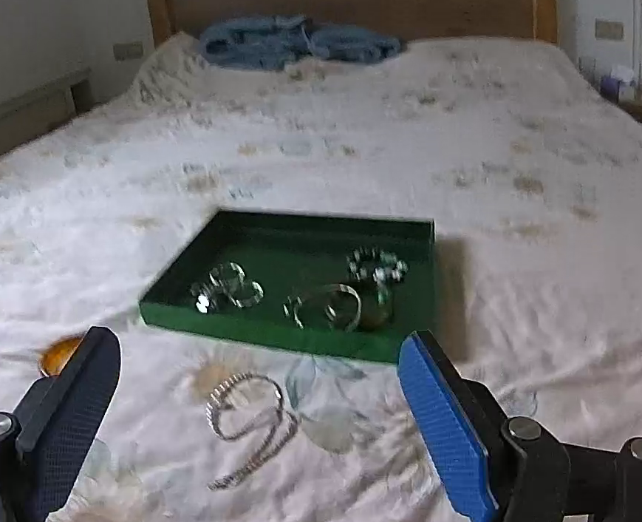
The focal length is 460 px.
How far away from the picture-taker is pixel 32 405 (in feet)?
0.247

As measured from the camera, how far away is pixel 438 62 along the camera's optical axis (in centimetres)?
143.8

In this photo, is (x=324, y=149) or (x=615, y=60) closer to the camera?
(x=324, y=149)

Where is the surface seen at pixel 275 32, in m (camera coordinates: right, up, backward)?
(-0.151, 0.846, -1.537)

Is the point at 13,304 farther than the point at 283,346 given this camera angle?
Yes

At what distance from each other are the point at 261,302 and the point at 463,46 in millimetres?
1428

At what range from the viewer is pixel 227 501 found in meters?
0.300

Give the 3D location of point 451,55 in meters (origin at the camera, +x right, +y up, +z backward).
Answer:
(0.482, 0.709, -1.459)

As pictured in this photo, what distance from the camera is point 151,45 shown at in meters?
1.946

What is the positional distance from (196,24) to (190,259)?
1703 millimetres

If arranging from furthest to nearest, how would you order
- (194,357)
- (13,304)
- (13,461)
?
1. (13,304)
2. (194,357)
3. (13,461)

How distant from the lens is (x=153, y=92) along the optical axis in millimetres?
1503

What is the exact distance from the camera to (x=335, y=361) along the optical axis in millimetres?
423

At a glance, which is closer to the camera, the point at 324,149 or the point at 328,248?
the point at 328,248

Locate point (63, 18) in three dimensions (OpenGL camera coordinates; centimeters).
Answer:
(-124.8, 118.2, -174.9)

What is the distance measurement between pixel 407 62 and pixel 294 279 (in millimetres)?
1226

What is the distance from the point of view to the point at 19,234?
664 mm

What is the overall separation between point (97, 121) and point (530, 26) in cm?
177.5

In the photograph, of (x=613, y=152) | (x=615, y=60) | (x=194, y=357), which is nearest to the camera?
(x=194, y=357)

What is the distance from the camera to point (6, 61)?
1.442 metres

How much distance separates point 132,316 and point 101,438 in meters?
0.170

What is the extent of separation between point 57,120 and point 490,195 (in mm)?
2010

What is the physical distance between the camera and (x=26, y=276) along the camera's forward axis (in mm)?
552
